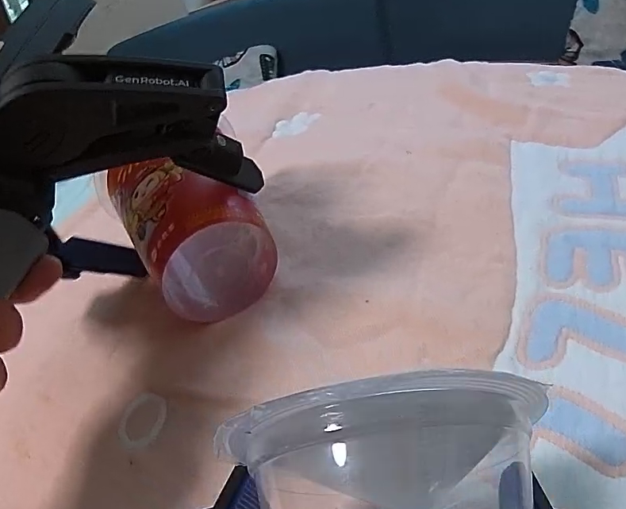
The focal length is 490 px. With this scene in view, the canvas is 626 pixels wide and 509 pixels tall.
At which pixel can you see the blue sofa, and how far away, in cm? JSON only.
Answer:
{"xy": [458, 16], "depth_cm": 101.1}

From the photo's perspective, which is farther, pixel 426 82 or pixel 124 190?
pixel 426 82

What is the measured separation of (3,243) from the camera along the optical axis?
0.464ft

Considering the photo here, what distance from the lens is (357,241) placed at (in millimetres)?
243

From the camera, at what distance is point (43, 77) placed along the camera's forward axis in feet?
0.429

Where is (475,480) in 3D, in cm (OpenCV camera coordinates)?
(2.8, 3.9, 7.5)

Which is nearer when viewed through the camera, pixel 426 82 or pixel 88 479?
pixel 88 479

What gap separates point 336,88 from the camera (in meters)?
0.440

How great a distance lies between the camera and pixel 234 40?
4.377 feet

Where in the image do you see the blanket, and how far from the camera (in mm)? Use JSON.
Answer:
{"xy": [418, 190], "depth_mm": 264}

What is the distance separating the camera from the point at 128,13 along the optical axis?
1.576 metres

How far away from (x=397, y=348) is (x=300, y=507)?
0.109 m

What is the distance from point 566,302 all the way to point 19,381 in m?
0.289

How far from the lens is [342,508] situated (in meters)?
0.076

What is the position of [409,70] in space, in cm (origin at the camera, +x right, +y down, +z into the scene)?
(8.4, -17.6, 43.3)

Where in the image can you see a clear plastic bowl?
(386, 468)

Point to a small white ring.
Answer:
[142, 418]

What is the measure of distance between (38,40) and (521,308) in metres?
0.215

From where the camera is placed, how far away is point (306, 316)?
0.210 metres

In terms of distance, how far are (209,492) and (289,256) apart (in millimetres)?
126

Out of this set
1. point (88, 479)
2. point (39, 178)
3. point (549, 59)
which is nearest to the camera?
point (39, 178)
